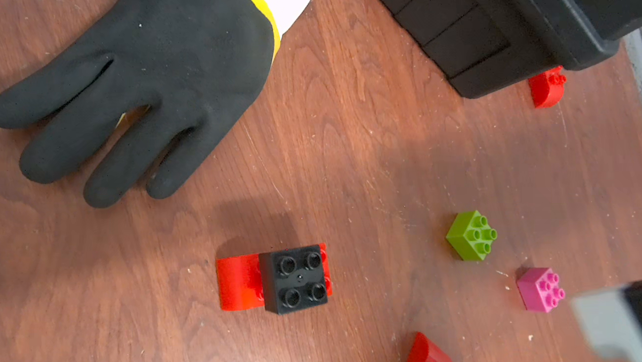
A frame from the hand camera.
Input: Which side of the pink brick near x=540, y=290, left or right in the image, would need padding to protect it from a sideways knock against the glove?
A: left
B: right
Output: A
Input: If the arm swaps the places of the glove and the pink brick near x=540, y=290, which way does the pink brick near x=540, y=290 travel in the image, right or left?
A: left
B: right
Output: A
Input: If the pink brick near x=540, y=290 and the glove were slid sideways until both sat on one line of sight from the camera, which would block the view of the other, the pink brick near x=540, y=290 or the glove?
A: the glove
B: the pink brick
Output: A
